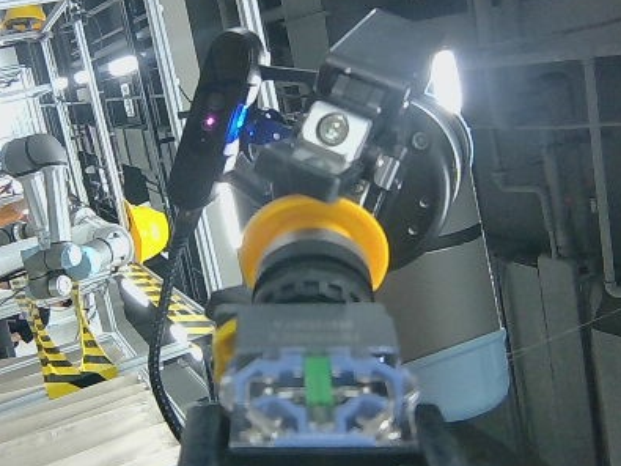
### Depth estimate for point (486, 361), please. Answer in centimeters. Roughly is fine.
Maybe 44 cm.

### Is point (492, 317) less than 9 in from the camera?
No

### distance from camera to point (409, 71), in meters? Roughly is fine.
About 0.21 m from the camera.

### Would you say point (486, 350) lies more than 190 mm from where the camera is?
Yes

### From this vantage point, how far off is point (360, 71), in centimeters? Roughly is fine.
It's about 20 cm away.

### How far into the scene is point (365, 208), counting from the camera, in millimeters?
Roughly 245 mm from the viewpoint.

